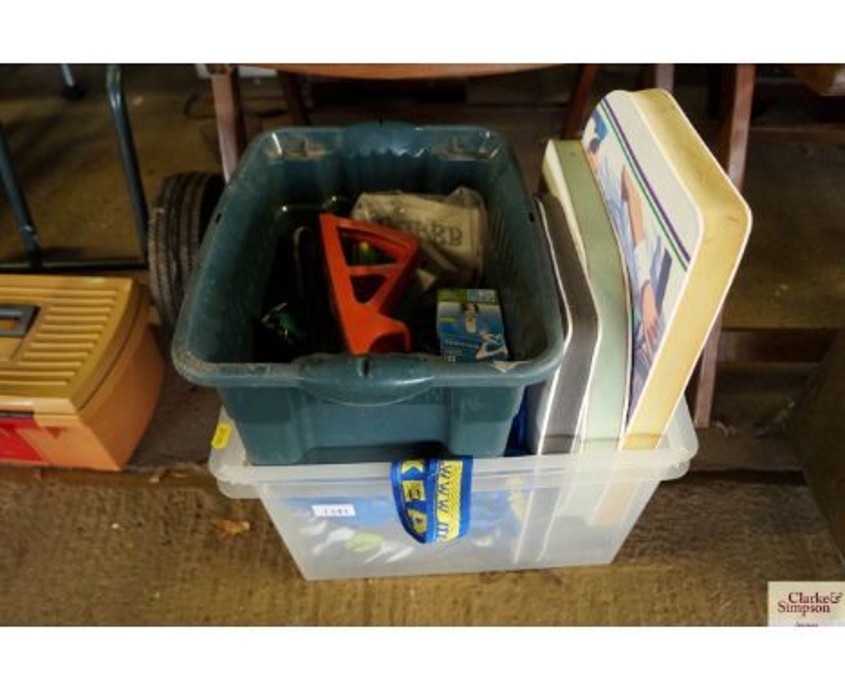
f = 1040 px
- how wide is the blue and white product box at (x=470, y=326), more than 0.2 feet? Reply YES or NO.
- YES
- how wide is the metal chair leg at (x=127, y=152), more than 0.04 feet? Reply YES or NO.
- YES
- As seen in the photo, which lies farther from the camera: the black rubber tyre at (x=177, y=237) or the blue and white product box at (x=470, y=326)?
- the black rubber tyre
